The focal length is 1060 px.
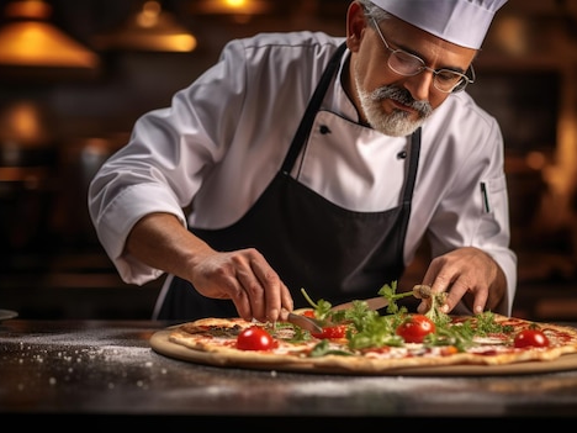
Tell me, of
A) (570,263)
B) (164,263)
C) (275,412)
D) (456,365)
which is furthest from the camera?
(570,263)

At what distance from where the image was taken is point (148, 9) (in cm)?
623

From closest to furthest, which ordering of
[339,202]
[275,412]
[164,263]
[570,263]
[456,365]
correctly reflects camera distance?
[275,412] → [456,365] → [164,263] → [339,202] → [570,263]

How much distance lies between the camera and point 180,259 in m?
2.34

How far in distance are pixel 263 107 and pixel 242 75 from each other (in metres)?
0.10

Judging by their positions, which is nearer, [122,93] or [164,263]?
[164,263]

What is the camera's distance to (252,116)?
2853 mm

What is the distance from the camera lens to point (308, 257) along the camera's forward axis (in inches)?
111

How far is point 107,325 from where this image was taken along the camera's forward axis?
8.17 feet

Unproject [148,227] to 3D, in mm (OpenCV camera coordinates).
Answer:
(-321, 25, 2435)

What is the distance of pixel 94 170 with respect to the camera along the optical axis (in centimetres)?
655

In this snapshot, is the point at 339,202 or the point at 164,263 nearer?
the point at 164,263

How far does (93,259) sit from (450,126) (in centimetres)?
369

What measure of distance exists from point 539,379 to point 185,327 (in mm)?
839

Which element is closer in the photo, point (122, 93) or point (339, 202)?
point (339, 202)

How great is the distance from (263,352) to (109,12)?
5211 millimetres

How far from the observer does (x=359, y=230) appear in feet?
9.18

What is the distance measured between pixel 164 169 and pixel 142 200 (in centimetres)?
25

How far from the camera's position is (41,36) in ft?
20.5

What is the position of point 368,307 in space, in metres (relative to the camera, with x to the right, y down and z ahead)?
(0.17, 0.20, 2.26)

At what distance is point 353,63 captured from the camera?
2.74 metres

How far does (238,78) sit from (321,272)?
0.56 metres

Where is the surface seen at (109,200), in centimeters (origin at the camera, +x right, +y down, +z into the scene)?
(-43, -4, 256)
